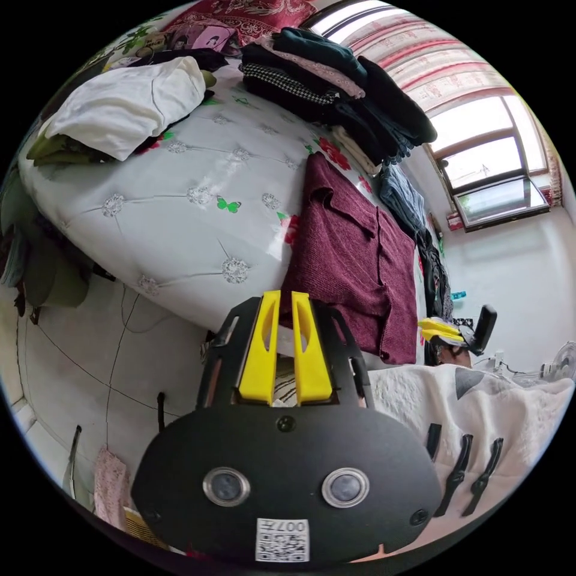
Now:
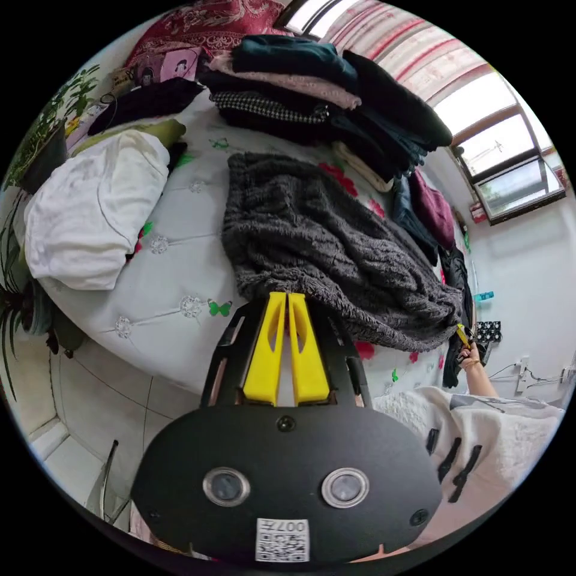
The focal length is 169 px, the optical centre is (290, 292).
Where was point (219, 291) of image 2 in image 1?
[229, 192]
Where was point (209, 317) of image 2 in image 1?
[216, 209]
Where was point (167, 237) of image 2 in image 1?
[186, 144]
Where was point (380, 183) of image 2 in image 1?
[369, 166]
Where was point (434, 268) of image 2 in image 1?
[414, 252]
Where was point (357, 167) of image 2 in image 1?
[351, 149]
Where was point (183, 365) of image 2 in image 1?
[170, 253]
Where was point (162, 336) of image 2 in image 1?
[155, 217]
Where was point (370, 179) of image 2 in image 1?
[361, 162]
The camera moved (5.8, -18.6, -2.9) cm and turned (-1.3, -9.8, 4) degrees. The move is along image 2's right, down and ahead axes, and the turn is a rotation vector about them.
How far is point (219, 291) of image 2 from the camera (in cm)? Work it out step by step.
In image 1: (229, 192)
Lens distortion: too large to triangulate
Estimated depth ≈ 31.4 cm
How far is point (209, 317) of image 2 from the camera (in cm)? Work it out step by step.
In image 1: (216, 209)
Lens distortion: too large to triangulate
Estimated depth ≈ 29.6 cm
